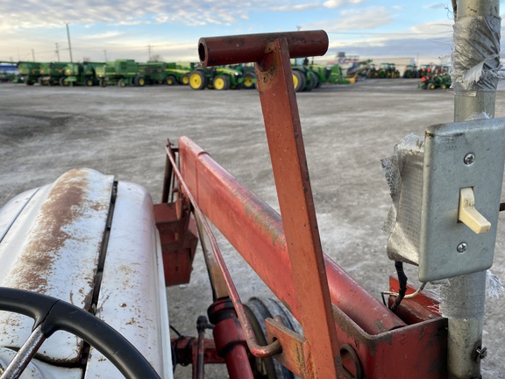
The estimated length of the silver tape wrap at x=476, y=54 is 6 centimeters.
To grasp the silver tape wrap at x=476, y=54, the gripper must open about 4 centimeters.
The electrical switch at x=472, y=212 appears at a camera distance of 55 centimeters.
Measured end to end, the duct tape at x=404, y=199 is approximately 10 centimeters.
